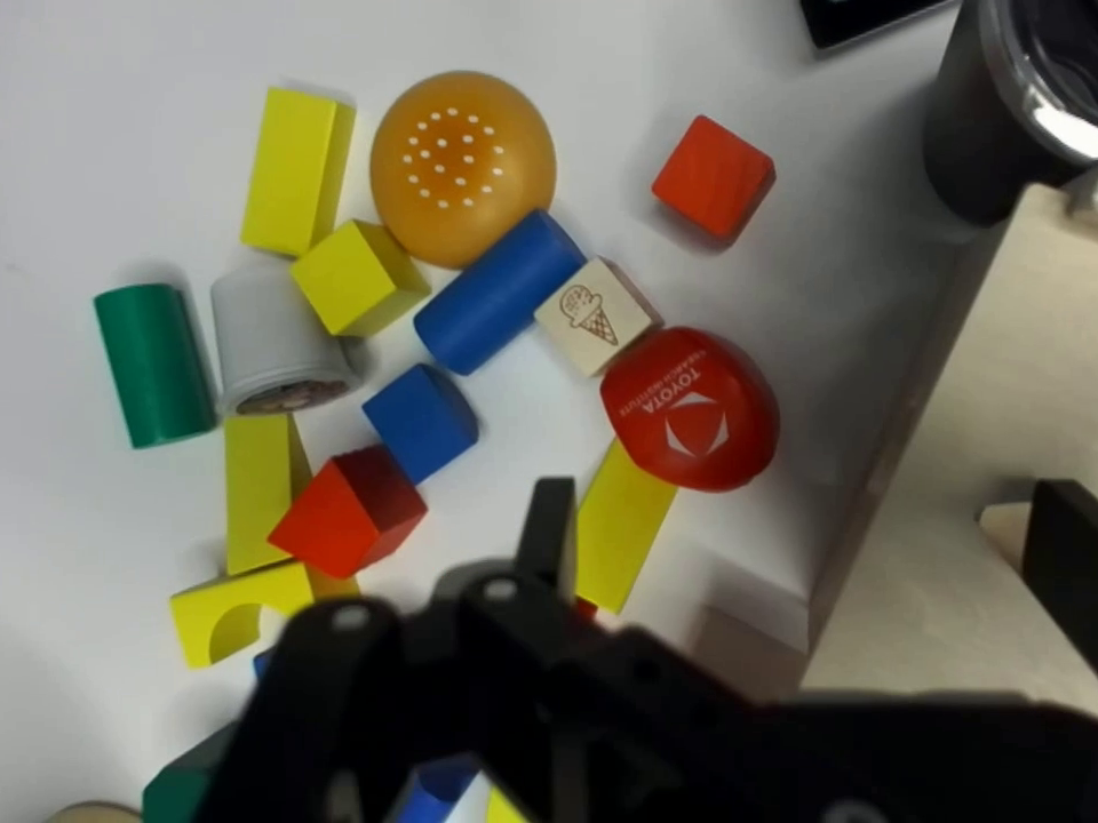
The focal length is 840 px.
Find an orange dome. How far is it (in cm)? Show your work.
Pixel: (463, 161)
Edges: (380, 219), (534, 107)
Size in pixels = √((534 − 380)² + (219 − 107)²) = 190 px
True size ≈ 6.8 cm
Distance from the camera = focal length × true size ÷ size in pixels = 840 × 6.8 ÷ 190 = 30.1 cm
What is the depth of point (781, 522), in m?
0.30
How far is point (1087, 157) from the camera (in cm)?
15.7
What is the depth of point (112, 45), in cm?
32.9
